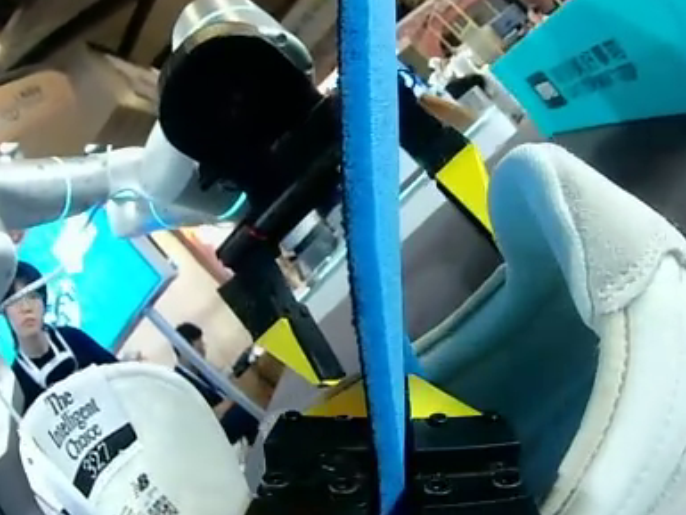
range to the shoe at pixel (608,339): 2.3 in
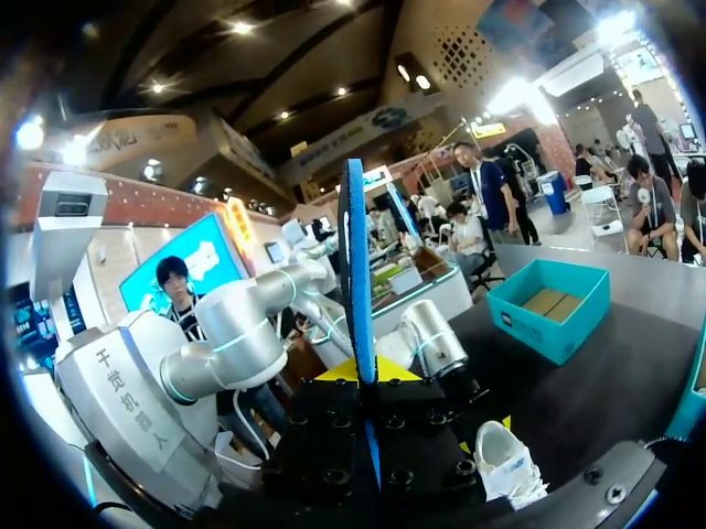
range to pixel (406,173): 250.6 in
